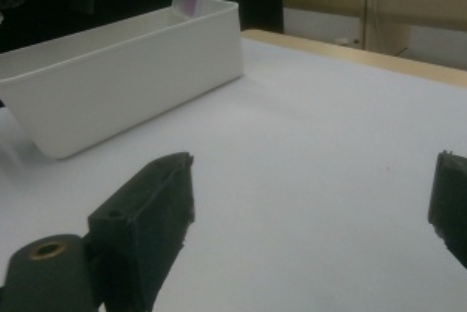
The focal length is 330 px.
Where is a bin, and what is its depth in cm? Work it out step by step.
Pixel: (117, 82)
Edge pixels: (12, 114), (237, 11)
Size in the image = √((237 − 12)² + (114 − 11)²) = 247 px
Real size ≈ 26.2 cm
Depth = focal length × real size ÷ size in the image = 330 × 26.2 ÷ 247 = 35.0 cm
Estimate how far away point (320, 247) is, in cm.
22.4
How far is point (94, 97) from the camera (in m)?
0.329
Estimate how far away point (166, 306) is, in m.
0.201
